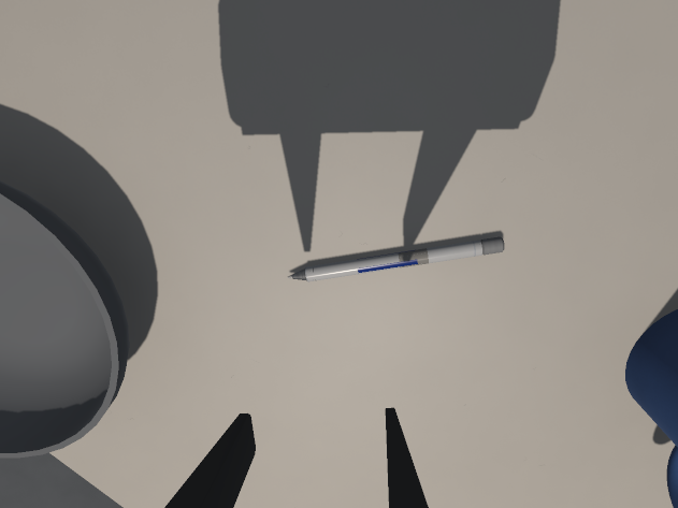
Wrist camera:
Q1. With depth held fixed, what translation aligns the gripper with the pen in m?
A1. Right 0.030 meters, up 0.037 meters.

Q2. Give me the in-plane correction for aiming the gripper at the spot at x=314, y=117. Answer in m.
A2. Left 0.008 meters, up 0.099 meters.

Q3. Ignoring left-right and up-down, how far ahead of the fingers along the gripper's axis is the spot at x=314, y=117 in m?
A3. About 0.079 meters.

Q4. Relative to my gripper, is the spot at x=503, y=185 on the left or the right?
A4. Right.

Q5. Move the end effector until it points at the spot at x=494, y=46 — how far in each direction, sideways and vertical in m?
A5. Right 0.066 meters, up 0.125 meters.

Q6. How far does the hand have to reach forward to get level with the spot at x=503, y=185 in m?
A6. About 0.079 meters.

